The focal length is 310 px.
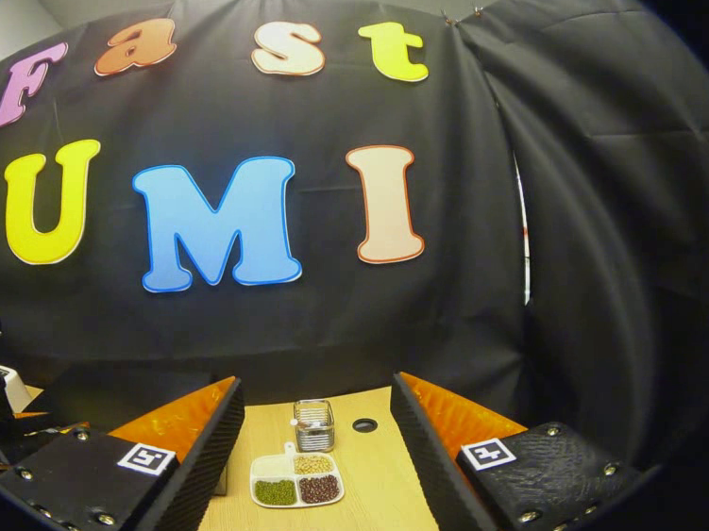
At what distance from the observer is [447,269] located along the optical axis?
2.394 ft

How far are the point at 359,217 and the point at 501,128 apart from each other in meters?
0.509

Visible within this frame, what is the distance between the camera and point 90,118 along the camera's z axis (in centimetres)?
40.4

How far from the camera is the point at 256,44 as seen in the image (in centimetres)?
51.9

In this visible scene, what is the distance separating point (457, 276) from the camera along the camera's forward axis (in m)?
0.735

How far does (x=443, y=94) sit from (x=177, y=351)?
3.241 feet

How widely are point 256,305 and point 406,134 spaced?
1.866ft

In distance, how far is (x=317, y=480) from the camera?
38.7 cm

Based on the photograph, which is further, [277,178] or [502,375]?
[502,375]

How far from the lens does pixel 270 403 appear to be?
64.3 centimetres

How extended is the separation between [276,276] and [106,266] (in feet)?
1.263

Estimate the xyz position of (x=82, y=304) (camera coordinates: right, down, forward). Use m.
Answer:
(-0.602, 0.110, 0.466)

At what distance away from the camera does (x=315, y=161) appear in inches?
23.75

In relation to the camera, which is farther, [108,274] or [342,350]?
[342,350]

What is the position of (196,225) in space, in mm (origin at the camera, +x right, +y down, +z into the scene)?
(-315, -90, 541)

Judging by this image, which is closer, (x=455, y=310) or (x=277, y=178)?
(x=277, y=178)

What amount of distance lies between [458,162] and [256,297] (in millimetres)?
610

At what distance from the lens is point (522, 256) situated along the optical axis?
2.384 feet

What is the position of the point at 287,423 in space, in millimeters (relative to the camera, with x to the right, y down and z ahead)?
(-133, 396, 568)

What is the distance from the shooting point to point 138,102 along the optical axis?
1.467ft

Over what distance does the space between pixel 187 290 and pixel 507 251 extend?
77.8cm
